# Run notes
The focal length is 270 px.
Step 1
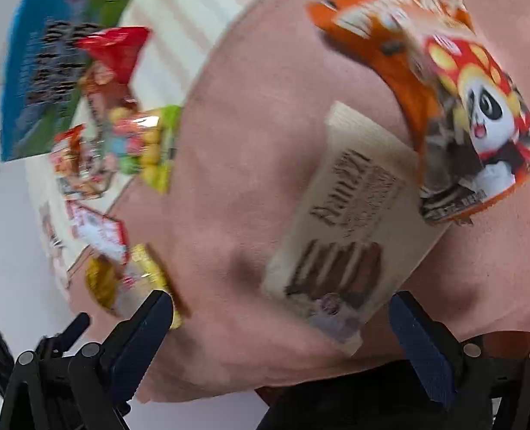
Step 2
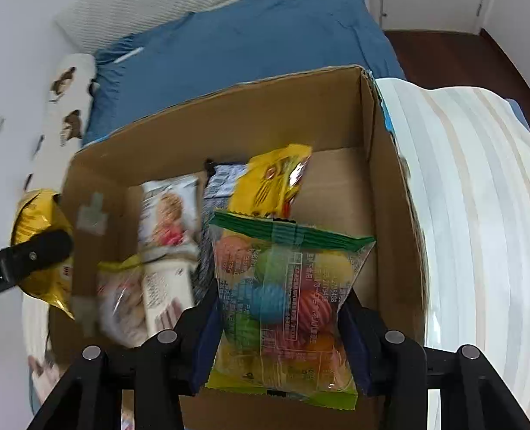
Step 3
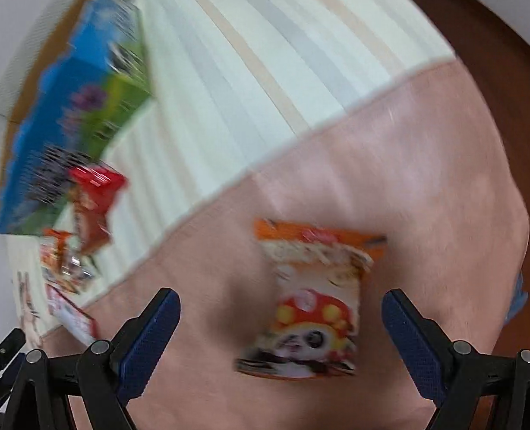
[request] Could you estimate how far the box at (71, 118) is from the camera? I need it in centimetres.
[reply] 18.2 centimeters
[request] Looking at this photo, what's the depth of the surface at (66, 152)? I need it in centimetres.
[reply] 21.2 centimeters
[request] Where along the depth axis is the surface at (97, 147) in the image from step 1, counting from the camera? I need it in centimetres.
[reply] 23.3 centimeters
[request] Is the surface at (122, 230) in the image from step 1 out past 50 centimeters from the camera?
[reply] No
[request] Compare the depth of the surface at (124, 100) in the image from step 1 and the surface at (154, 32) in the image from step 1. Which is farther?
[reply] The surface at (124, 100) in the image from step 1
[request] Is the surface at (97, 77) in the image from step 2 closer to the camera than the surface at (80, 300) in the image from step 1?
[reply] No
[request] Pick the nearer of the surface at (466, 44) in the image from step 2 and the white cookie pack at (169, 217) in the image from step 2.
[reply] The white cookie pack at (169, 217) in the image from step 2
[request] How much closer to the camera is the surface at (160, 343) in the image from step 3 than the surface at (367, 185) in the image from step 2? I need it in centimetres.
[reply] 15.7 centimeters
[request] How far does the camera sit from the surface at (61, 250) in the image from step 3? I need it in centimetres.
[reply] 28.1 centimeters
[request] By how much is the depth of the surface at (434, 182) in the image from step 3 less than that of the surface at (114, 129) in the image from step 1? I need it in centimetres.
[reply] 8.3 centimeters
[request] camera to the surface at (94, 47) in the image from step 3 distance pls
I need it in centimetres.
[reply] 15.8 centimeters
